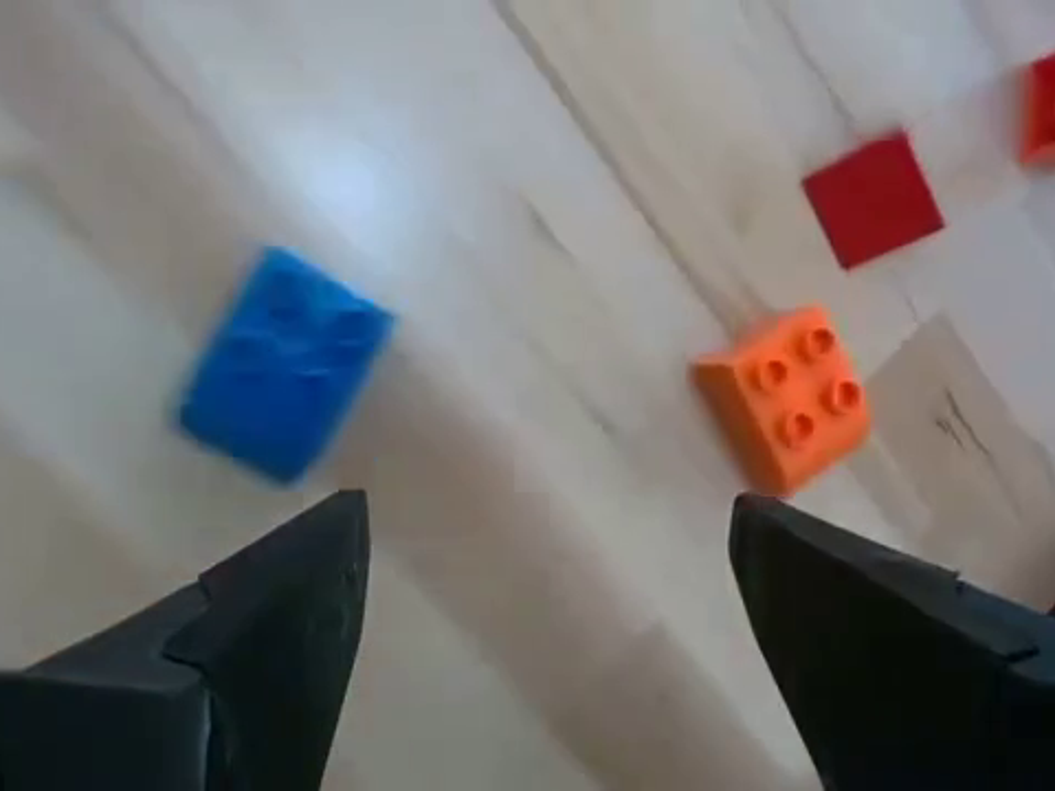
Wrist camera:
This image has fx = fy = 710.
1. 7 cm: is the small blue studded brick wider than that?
No.
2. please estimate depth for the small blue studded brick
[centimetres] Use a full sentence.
The z-distance from the camera to the small blue studded brick is 15.2 cm.
